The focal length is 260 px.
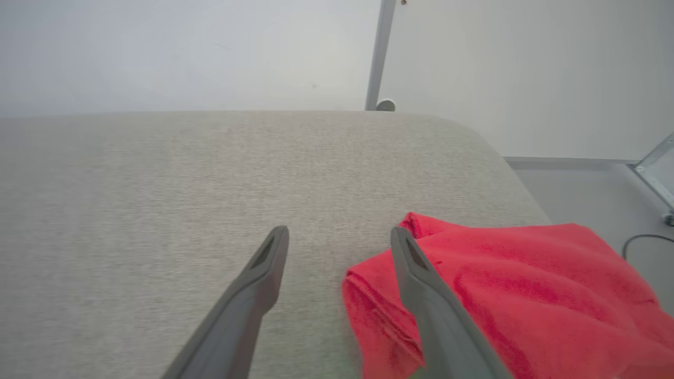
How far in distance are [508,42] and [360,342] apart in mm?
597

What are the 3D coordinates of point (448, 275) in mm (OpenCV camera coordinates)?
(58, 34, 136)

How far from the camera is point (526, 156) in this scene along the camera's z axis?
68.9cm

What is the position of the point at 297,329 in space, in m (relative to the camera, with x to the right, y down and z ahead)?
(-0.024, 0.070, 0.152)

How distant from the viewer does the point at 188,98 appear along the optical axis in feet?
1.531

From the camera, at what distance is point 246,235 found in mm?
190

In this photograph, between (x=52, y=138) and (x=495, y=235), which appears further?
(x=52, y=138)

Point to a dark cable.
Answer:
[652,236]

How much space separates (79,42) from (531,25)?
76.0cm

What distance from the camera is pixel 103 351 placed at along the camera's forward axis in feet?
0.447

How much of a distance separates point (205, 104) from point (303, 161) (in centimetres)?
34.6

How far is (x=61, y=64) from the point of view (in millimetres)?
398

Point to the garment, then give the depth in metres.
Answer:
[527,284], 0.133 metres

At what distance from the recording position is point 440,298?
7.3 centimetres

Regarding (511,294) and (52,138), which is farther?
(52,138)

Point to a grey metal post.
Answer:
(377, 52)

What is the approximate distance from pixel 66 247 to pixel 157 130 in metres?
0.156

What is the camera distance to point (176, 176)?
0.739ft

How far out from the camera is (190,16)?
0.376 meters

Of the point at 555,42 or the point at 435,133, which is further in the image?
the point at 555,42
